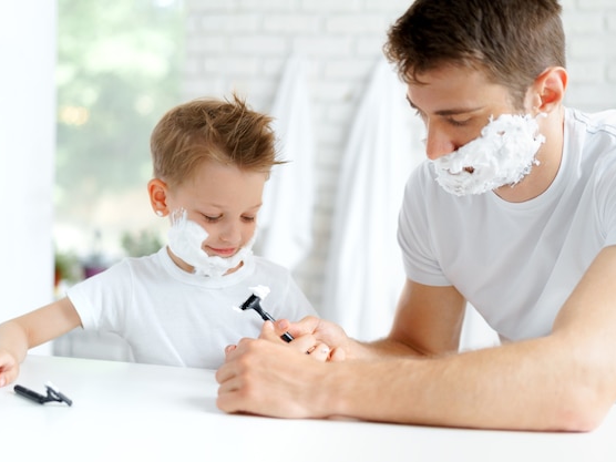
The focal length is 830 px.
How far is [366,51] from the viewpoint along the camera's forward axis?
2.85m

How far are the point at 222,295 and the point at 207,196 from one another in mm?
198

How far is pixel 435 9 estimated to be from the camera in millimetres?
1193

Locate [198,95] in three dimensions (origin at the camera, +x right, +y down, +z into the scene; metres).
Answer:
(-0.40, -0.49, 3.03)

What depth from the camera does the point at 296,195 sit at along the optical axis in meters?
2.85

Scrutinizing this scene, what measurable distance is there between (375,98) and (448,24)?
1.64 metres

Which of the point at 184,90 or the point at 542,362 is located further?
the point at 184,90

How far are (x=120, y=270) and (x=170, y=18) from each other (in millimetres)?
2274

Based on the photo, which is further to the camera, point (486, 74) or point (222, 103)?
point (222, 103)

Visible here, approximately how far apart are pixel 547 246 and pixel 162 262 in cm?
69

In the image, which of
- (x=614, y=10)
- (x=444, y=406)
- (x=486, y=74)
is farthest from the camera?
(x=614, y=10)

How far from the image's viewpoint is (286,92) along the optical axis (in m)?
2.88

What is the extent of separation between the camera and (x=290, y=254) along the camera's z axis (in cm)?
285

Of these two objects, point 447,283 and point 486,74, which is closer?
point 486,74

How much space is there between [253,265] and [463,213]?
0.40m

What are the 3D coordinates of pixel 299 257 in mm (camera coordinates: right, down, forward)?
(-29, 91, 2866)

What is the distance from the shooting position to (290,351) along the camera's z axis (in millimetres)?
1009

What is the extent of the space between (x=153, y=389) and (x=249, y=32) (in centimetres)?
209

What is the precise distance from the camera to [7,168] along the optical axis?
6.95 ft

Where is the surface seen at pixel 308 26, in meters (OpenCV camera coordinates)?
(0.00, -0.71, 2.90)

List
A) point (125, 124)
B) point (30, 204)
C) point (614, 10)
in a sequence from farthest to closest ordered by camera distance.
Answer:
1. point (125, 124)
2. point (614, 10)
3. point (30, 204)

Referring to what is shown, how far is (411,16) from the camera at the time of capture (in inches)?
48.1

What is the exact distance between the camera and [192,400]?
1045 millimetres
